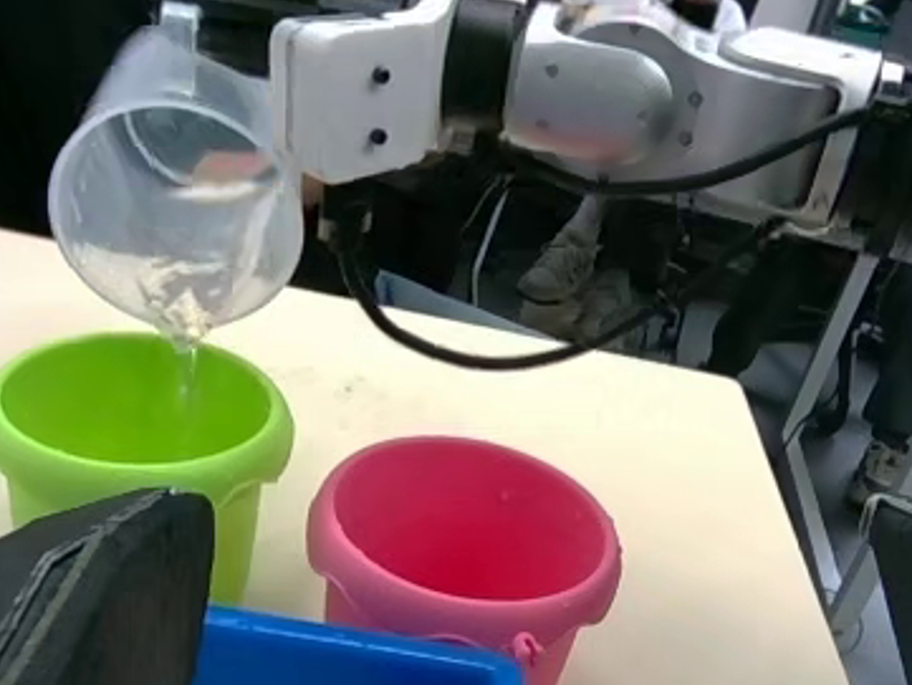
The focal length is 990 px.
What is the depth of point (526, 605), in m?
0.310
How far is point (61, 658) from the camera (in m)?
0.061
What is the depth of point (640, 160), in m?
0.325
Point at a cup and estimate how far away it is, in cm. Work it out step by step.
Position in the image: (180, 183)
Opposite edges: (78, 129), (295, 259)
Size in pixels = sqrt((295 - 78)^2 + (259 - 129)^2) = 253 px
True size ≈ 8.0 cm
Distance = focal length * true size / size in pixels = 990 * 8.0 / 253 = 31.3 cm
